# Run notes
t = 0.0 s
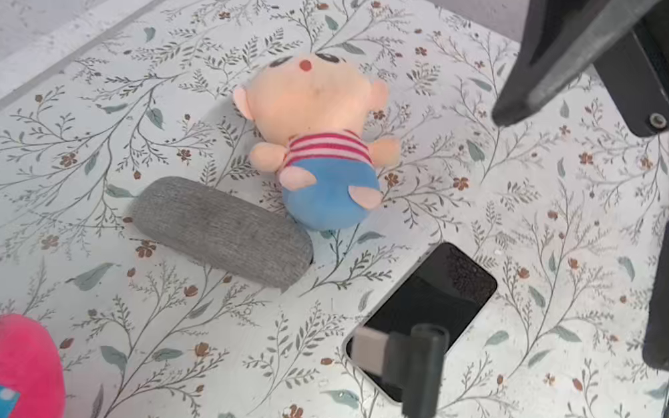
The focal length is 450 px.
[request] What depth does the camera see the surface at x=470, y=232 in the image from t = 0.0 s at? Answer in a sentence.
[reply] The distance between the lens and the surface at x=470, y=232 in the image from t = 0.0 s is 43.3 cm.
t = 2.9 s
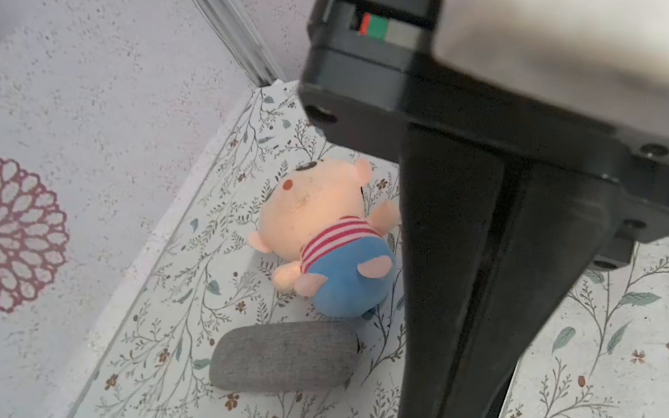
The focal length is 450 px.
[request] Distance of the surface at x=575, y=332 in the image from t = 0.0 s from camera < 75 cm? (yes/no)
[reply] yes
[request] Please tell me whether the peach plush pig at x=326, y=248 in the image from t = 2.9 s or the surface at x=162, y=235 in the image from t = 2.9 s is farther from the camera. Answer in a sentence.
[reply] Between the peach plush pig at x=326, y=248 in the image from t = 2.9 s and the surface at x=162, y=235 in the image from t = 2.9 s, the object deeper in the scene is the surface at x=162, y=235 in the image from t = 2.9 s.
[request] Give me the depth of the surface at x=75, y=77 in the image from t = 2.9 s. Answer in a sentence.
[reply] Looking through the camera, the surface at x=75, y=77 in the image from t = 2.9 s is about 65.1 cm away.
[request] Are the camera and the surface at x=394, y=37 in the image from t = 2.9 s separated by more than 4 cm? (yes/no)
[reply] yes
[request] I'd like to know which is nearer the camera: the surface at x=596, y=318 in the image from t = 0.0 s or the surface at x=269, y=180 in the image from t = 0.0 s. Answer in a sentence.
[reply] The nearer to the camera, of the surface at x=596, y=318 in the image from t = 0.0 s and the surface at x=269, y=180 in the image from t = 0.0 s, is the surface at x=596, y=318 in the image from t = 0.0 s.
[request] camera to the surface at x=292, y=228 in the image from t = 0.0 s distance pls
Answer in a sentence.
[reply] Relative to the camera, the surface at x=292, y=228 in the image from t = 0.0 s sits at a depth of 41.5 cm.
